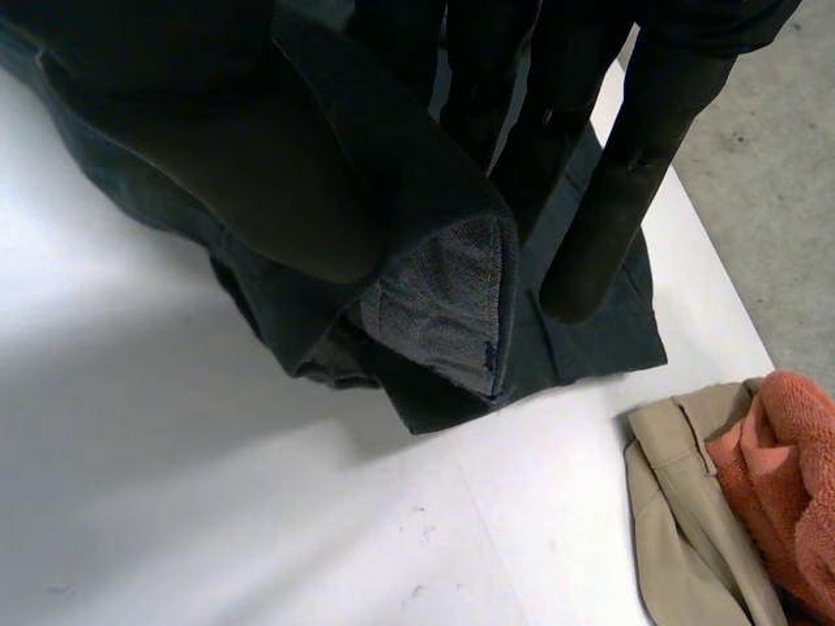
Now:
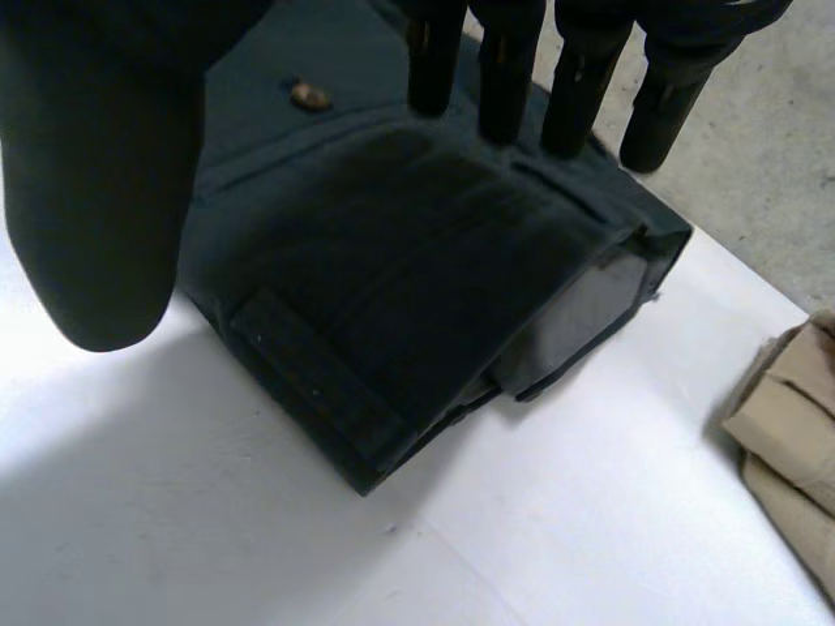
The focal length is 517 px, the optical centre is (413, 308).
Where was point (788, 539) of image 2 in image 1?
[630, 493]
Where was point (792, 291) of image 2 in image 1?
[779, 359]
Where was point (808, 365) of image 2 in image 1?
[713, 405]
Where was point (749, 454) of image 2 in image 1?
[636, 440]
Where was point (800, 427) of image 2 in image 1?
[670, 433]
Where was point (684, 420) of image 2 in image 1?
[607, 404]
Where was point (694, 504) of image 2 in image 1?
[581, 448]
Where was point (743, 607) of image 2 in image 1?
[575, 506]
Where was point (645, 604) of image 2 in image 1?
[518, 475]
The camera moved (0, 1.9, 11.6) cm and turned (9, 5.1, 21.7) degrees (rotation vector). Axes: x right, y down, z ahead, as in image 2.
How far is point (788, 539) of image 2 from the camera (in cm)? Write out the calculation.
In image 1: (630, 493)
Lens distortion: small
Corrected for the turn = (630, 493) rotated by (-9, -5.1, -21.7) degrees = (658, 490)
Shift in x = 658 - 788 = -130 px
Pixels from centre = 658 - 413 = 245 px
Depth = (focal length * move right - pixels from centre * move ahead) / shift = (517 * 0 - 245 * 11.6) / (-130) = (0 - 2842) / (-130) = -2842 / (-130) = 21.9 cm
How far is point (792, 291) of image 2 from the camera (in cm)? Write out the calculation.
In image 1: (779, 359)
Lens distortion: small
Corrected for the turn = (779, 359) rotated by (-9, -5.1, -21.7) degrees = (725, 310)
Shift in x = 725 - 792 = -67 px
Pixels from centre = 725 - 413 = 312 px
Depth = (focal length * move right - pixels from centre * move ahead) / shift = (517 * 0 - 312 * 11.6) / (-67) = (0 - 3619.2) / (-67) = -3619.2 / (-67) = 54.0 cm
